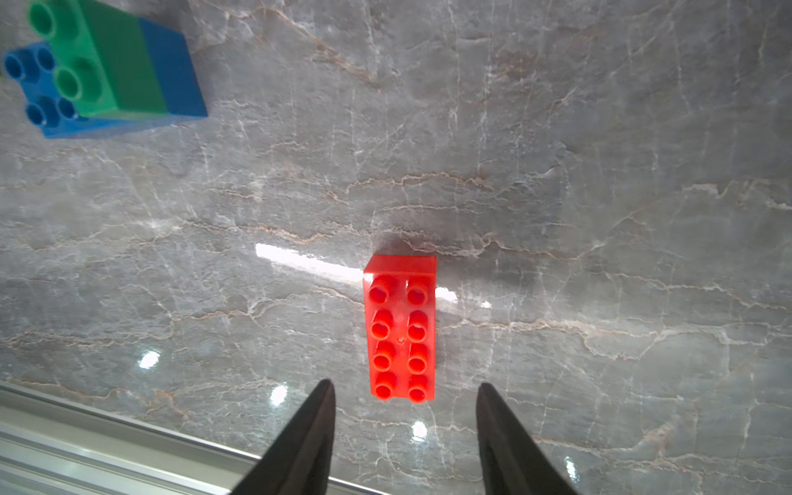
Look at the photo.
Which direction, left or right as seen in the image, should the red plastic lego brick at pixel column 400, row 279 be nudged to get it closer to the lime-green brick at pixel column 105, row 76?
Left
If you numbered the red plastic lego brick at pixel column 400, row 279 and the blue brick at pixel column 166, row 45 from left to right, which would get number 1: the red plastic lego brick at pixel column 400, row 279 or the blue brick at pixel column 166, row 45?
The blue brick
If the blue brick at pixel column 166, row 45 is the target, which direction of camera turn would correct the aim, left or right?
Left
